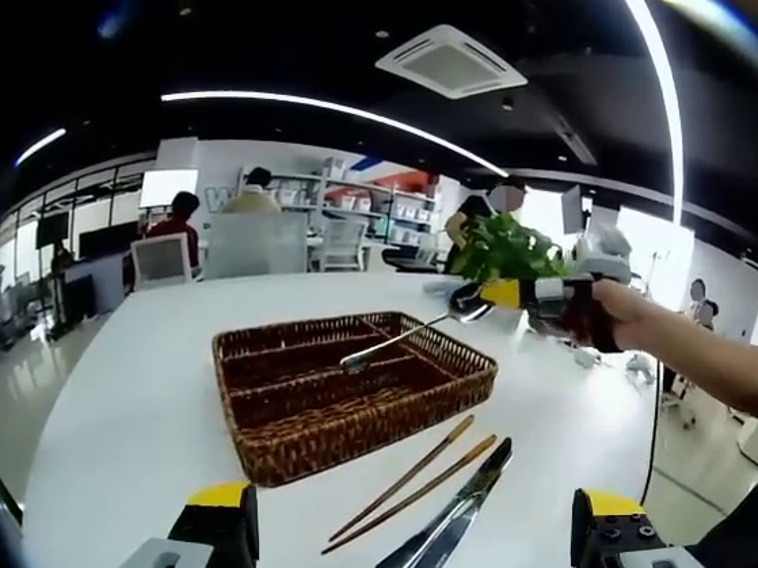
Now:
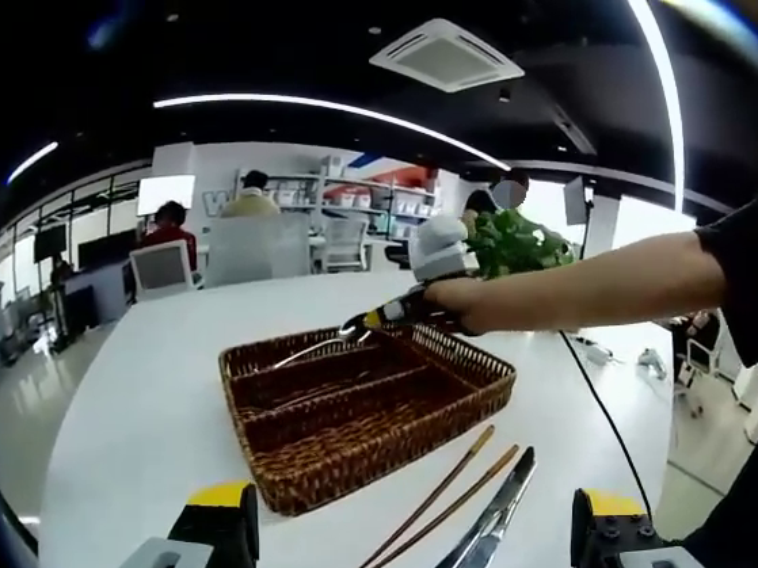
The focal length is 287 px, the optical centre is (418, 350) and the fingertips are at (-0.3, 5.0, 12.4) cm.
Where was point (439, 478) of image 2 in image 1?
[414, 461]
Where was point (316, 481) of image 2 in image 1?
[293, 453]
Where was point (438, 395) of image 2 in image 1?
[420, 384]
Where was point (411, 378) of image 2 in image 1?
[394, 367]
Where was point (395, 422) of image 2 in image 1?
[375, 405]
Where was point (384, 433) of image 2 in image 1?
[361, 411]
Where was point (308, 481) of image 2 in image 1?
[285, 451]
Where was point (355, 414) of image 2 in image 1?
[338, 398]
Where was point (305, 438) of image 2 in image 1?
[288, 417]
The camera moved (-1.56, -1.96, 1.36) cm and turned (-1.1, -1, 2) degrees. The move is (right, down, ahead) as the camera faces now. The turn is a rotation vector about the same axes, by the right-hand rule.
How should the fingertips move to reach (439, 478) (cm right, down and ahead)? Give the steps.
Same point in image 1: (414, 461)
Lens distortion: too large to triangulate
Depth by eye: about 25.9 cm
Right of the camera: about 2.0 cm
Down from the camera: about 12.4 cm
Offset = (right, down, depth) - fingertips = (2.0, 12.4, 25.9) - (-0.3, 5.0, 12.4) = (2.3, 7.4, 13.5) cm
Between the fingers? no
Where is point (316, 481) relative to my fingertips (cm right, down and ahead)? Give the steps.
Same point in image 1: (293, 453)
Lens distortion: too large to triangulate
Depth by eye: about 19.5 cm
Right of the camera: about -7.9 cm
Down from the camera: about 10.1 cm
Offset = (right, down, depth) - fingertips = (-7.9, 10.1, 19.5) - (-0.3, 5.0, 12.4) = (-7.6, 5.1, 7.1) cm
Between the fingers? no
